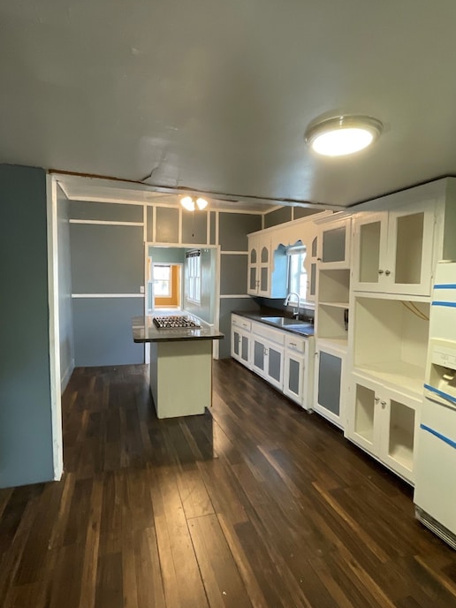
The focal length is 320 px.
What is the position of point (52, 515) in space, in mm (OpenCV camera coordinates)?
(-1105, 1329, 1947)

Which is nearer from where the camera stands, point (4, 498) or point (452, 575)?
point (452, 575)

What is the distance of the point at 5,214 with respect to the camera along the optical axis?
6.53 ft

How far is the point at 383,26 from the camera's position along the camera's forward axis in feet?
2.72

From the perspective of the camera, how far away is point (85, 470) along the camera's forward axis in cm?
241

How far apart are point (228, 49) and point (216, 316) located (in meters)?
4.89

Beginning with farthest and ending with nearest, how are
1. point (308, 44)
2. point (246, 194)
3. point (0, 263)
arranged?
point (246, 194)
point (0, 263)
point (308, 44)

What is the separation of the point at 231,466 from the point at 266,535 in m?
0.70

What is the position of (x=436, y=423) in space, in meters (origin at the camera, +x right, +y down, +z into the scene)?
(1.23, 0.71, 1.96)

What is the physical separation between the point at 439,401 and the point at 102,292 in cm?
450

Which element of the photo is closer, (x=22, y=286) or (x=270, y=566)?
(x=270, y=566)

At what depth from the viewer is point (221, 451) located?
2758mm

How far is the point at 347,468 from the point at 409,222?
1.97 metres

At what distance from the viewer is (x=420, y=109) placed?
4.08ft

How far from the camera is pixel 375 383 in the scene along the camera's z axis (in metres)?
2.58

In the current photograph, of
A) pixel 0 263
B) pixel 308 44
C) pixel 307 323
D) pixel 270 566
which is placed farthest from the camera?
pixel 307 323

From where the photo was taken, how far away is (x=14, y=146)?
1.66 meters

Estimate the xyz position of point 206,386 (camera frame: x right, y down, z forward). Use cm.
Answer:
(-24, 90, 345)

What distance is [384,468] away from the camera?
8.52 ft

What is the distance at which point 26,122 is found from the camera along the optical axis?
4.45 feet

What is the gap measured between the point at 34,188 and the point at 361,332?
2794mm

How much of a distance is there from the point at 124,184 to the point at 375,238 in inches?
83.2

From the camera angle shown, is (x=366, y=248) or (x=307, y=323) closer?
(x=366, y=248)
